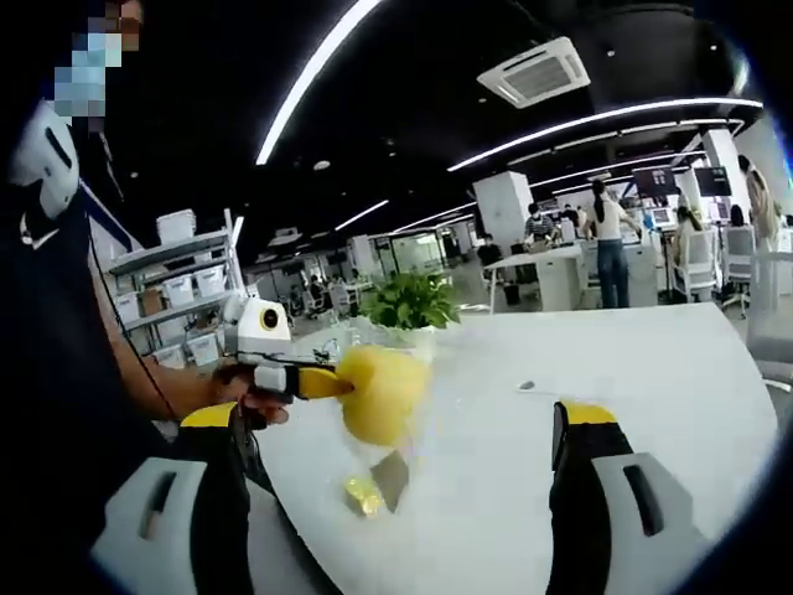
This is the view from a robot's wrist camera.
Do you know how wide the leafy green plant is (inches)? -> Around 7.7 inches, I'd say.
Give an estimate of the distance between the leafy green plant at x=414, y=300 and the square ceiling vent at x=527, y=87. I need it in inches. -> It comes to 89.5 inches.
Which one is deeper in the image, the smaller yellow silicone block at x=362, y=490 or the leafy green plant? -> My answer is the leafy green plant.
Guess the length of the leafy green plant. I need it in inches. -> It comes to about 12.0 inches.
